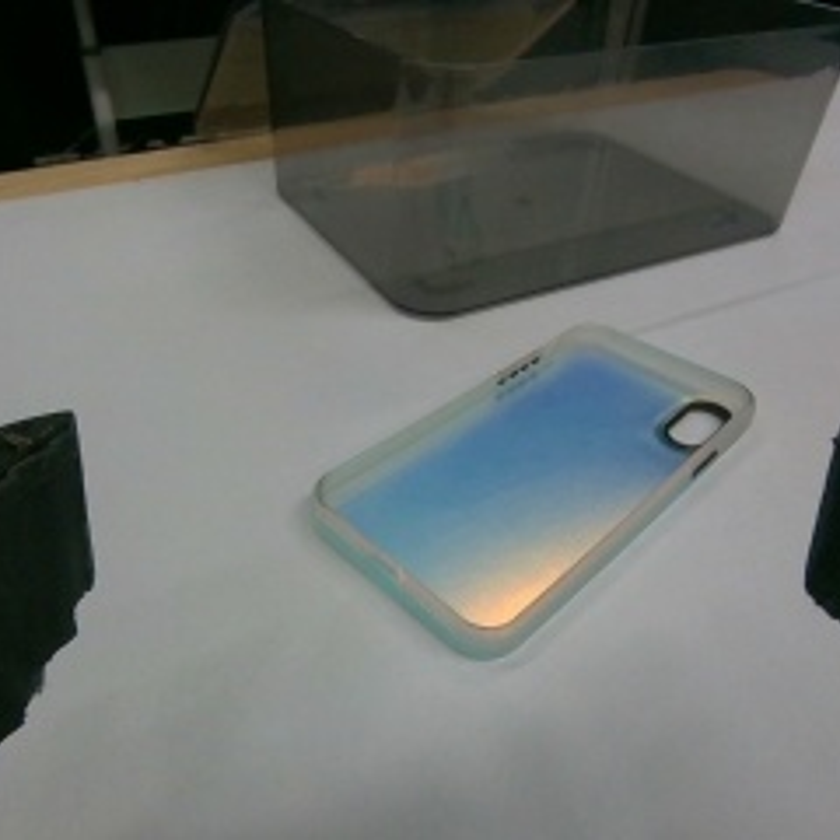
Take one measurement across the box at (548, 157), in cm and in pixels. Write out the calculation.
Physical size ≈ 25.1 cm
Opposite edges: (278, 157), (806, 157)
Size in the image = 806 - 278 = 528 px
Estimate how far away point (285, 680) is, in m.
0.180
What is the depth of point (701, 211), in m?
0.344
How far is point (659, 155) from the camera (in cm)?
31.0
